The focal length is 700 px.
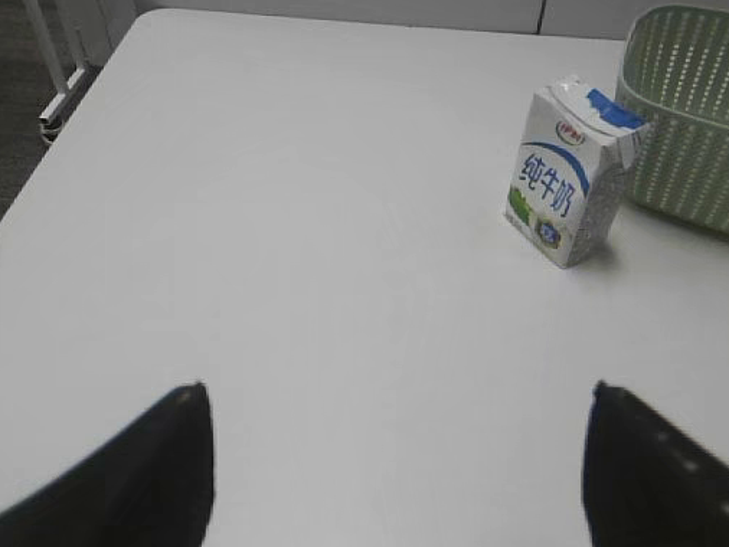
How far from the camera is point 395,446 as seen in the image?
1.268 feet

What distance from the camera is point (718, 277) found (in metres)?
0.475

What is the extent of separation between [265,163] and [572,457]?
0.313 metres

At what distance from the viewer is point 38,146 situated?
5.264ft

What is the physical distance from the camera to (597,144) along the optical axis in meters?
0.406

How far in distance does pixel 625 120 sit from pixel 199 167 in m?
0.311

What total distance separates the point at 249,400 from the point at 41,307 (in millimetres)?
152

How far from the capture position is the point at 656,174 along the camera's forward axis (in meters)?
0.480

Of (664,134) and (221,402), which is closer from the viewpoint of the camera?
(221,402)

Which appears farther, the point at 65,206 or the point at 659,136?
the point at 65,206

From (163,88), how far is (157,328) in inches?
10.52

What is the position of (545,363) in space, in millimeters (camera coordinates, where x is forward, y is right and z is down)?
(425, 109, 54)

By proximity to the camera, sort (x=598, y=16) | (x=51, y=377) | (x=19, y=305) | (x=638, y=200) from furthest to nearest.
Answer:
(x=598, y=16) > (x=638, y=200) > (x=19, y=305) > (x=51, y=377)

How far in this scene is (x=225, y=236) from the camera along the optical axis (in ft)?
1.623

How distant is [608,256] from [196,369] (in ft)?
0.932

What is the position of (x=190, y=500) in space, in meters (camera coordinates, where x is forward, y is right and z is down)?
(0.110, -0.026, 0.034)

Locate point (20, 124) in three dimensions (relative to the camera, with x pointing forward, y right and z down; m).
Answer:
(1.658, -0.790, -0.344)

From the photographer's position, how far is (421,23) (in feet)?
2.317

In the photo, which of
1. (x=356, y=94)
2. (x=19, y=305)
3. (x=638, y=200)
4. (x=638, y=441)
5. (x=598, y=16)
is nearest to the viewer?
(x=638, y=441)

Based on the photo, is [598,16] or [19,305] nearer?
[19,305]

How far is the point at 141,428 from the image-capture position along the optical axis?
10.2 cm

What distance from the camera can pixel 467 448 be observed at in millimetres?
386

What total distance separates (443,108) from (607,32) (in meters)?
0.222
